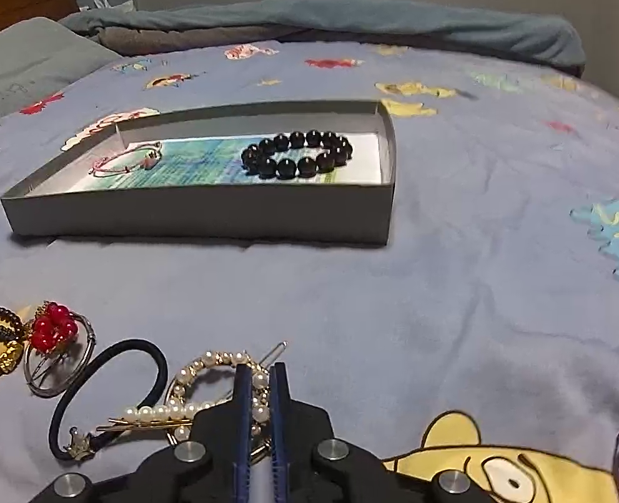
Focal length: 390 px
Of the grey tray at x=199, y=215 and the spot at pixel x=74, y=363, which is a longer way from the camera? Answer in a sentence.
From the camera's viewpoint, the farther of the grey tray at x=199, y=215 and the spot at pixel x=74, y=363 is the grey tray at x=199, y=215.
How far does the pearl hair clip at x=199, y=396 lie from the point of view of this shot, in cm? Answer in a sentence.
Relative to the camera, the pearl hair clip at x=199, y=396 sits at a depth of 13.2 centimetres.
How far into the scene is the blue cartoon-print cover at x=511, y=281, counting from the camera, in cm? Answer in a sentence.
The blue cartoon-print cover at x=511, y=281 appears at a camera distance of 17.9 centimetres.
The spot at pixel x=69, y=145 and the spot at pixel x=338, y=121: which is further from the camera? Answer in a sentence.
Of the spot at pixel x=69, y=145 and the spot at pixel x=338, y=121, the more remote from the camera is the spot at pixel x=69, y=145.
